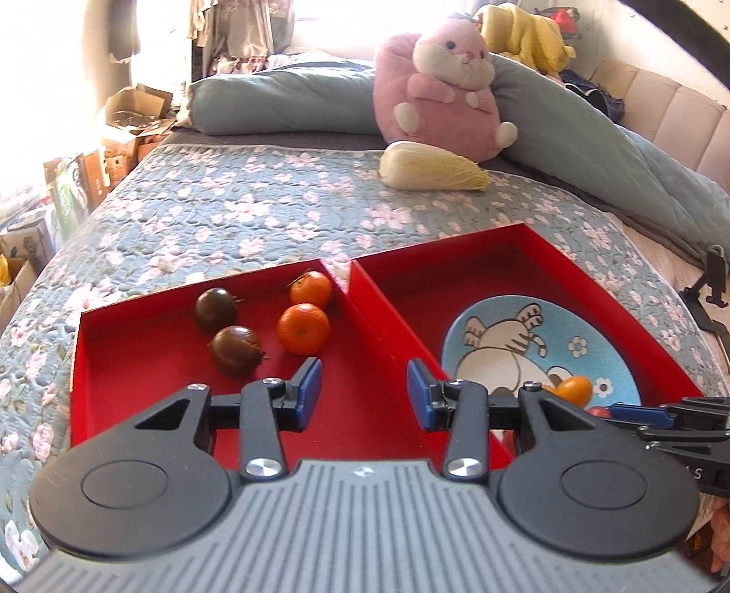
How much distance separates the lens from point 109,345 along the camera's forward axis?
234mm

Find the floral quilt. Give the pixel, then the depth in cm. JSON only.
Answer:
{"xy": [227, 205], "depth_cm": 44.5}

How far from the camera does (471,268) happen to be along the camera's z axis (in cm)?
36.1

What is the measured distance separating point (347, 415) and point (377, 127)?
70.1 centimetres

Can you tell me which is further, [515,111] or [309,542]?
[515,111]

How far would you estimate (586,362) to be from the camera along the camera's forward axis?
0.28 metres

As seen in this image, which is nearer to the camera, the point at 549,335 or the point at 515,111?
the point at 549,335

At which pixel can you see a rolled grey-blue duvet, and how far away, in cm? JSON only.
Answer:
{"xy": [283, 100], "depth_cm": 66.7}

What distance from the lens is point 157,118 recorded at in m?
1.56

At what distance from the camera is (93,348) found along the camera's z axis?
0.739 feet

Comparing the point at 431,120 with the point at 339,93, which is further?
the point at 339,93

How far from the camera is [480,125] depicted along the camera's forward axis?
643mm

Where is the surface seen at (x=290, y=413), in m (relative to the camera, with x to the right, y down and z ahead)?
(-0.023, 0.039, 0.099)

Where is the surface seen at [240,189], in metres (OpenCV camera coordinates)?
(-0.192, -0.149, 0.486)

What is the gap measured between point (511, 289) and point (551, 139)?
23.04 inches

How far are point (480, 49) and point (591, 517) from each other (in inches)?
31.07

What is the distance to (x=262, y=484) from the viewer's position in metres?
0.06

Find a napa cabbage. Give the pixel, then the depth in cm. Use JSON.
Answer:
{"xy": [434, 166], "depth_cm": 53.0}

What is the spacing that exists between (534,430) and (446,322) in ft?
0.82

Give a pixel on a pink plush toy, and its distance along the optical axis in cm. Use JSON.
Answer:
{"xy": [442, 86], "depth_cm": 60.3}

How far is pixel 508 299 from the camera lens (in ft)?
1.02
